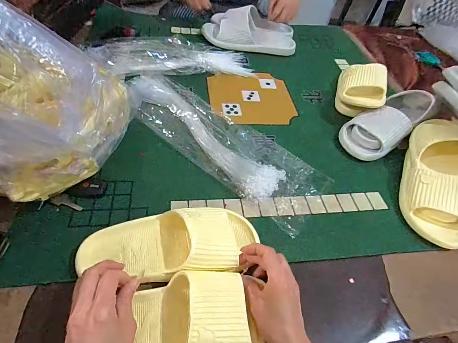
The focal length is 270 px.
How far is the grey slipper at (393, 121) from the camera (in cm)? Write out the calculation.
Opposite edges: (346, 150), (434, 96)
Physical size parallel to the image plane: about 23.3 cm
Size in the image = sqrt((434 - 346)^2 + (150 - 96)^2) = 103 px
Depth = focal length * physical size / size in the image = 270 * 23.3 / 103 = 61.1 cm
